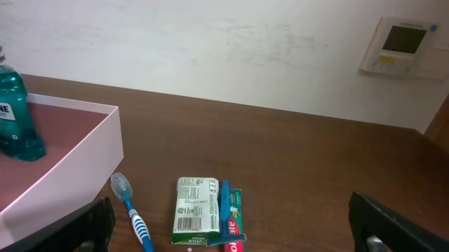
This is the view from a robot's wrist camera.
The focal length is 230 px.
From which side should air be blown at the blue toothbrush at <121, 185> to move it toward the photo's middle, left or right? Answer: left
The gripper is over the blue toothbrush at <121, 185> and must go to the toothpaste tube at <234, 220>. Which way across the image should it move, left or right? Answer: right
